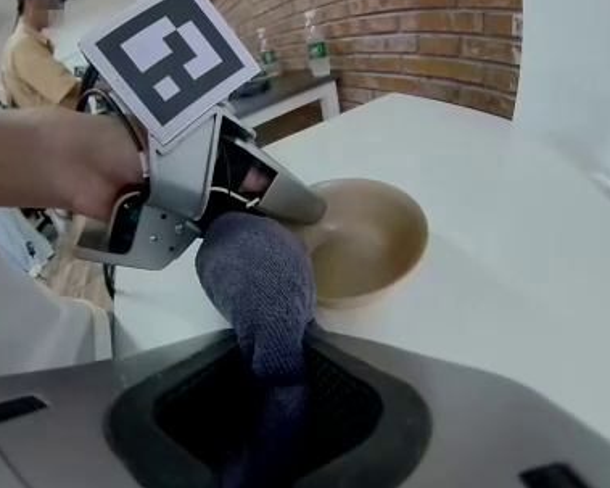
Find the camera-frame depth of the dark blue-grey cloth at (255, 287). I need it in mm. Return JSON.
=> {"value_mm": 98}
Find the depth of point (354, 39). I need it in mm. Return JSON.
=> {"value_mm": 604}
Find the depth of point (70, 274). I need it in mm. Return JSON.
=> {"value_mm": 1546}
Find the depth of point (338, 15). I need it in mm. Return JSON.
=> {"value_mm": 577}
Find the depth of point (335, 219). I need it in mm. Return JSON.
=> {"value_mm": 216}
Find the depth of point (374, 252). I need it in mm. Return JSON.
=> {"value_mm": 202}
